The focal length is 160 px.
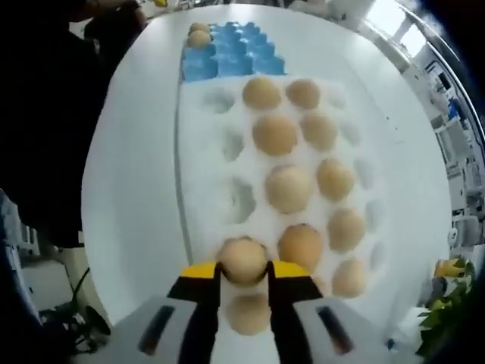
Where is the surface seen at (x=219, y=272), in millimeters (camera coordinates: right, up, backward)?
(-17, -59, -97)

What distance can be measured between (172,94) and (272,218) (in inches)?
8.32

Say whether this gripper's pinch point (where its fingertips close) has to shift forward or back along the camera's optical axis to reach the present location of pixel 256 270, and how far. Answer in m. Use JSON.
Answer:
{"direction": "back", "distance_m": 0.031}

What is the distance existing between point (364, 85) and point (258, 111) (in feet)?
1.02

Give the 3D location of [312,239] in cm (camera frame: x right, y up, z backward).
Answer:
(5.4, -4.2, -11.3)

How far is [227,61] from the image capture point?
169 mm

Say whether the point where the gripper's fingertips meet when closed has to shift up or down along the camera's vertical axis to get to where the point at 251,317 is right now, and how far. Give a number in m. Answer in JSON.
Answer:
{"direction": "down", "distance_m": 0.055}

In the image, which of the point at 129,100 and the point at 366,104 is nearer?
the point at 129,100

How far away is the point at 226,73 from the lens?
0.16 metres

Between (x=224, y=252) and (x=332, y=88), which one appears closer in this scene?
(x=224, y=252)

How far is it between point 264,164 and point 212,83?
0.12 meters

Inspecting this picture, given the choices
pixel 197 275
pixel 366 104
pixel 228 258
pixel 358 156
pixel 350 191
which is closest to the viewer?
pixel 197 275

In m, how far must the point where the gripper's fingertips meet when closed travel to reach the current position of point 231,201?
0.05

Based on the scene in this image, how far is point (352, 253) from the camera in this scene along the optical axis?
0.394 feet

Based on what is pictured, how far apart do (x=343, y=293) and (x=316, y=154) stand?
0.468 ft

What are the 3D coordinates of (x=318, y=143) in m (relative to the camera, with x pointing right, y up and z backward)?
(0.072, 0.042, -0.139)

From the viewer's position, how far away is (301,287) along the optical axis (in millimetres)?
67

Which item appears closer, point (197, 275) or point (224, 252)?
point (197, 275)

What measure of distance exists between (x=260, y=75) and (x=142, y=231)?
23.1 centimetres

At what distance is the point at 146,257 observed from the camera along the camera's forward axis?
0.14 meters

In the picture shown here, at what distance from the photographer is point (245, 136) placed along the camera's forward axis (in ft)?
0.47

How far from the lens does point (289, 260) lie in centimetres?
11.3

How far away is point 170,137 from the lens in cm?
17.2

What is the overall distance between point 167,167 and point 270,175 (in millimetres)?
114

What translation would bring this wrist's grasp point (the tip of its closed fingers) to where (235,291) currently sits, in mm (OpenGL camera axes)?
(-19, -34, 13)

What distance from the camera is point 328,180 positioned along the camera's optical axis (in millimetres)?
131

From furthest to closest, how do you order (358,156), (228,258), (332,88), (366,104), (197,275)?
1. (366,104)
2. (332,88)
3. (358,156)
4. (228,258)
5. (197,275)
